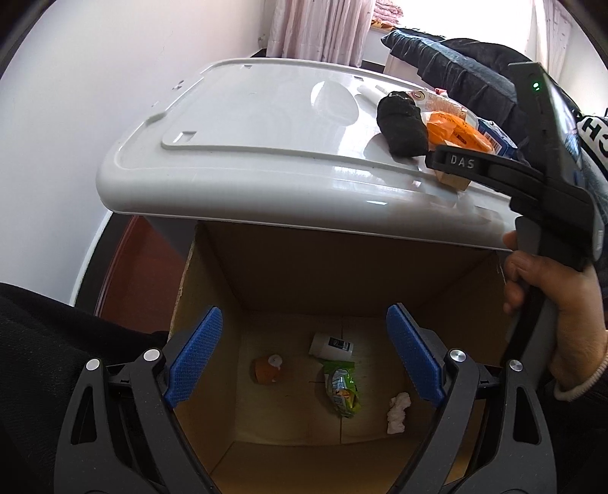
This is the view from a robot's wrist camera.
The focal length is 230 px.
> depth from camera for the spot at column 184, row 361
Around 71 millimetres
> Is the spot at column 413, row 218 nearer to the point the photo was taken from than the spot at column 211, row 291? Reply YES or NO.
YES
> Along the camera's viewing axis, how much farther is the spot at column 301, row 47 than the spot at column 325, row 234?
Around 1166 millimetres
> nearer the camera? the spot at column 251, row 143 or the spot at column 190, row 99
The spot at column 251, row 143
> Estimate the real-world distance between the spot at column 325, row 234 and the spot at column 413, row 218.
Around 81 millimetres
